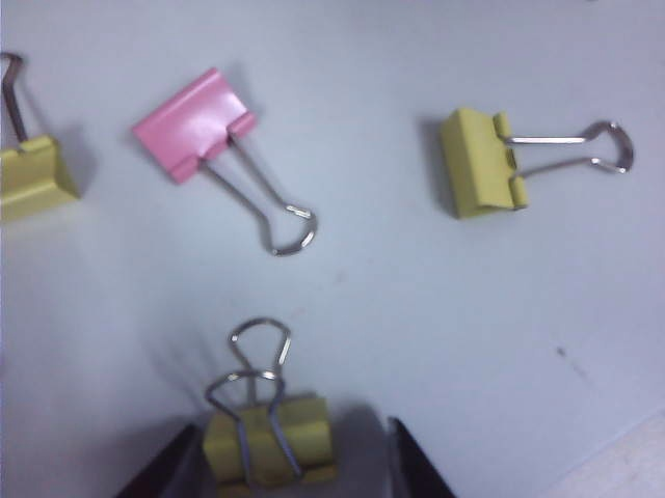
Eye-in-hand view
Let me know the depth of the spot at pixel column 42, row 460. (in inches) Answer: Roughly 4.0in.
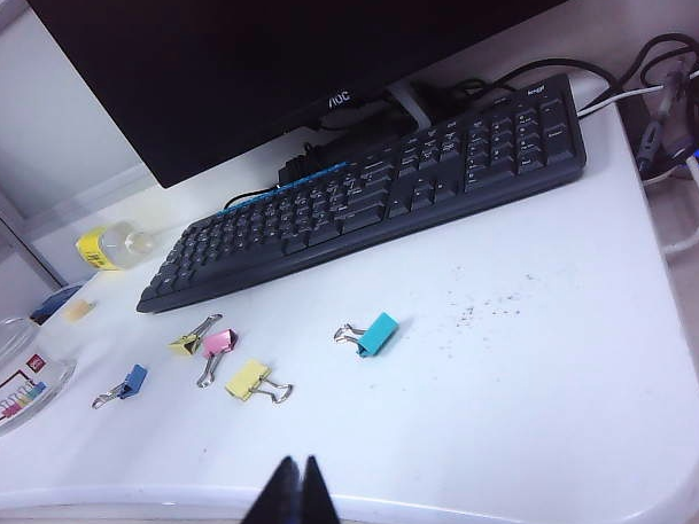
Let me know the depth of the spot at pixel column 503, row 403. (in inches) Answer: Roughly 9.2in.
